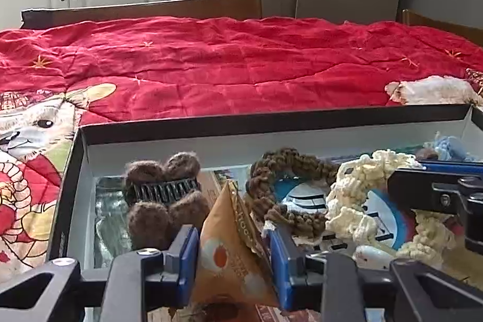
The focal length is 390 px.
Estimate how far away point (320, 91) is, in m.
0.39
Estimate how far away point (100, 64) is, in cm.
42.0
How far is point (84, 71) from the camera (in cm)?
39.9
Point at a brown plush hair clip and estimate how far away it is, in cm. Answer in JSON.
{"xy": [163, 195], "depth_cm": 19.3}
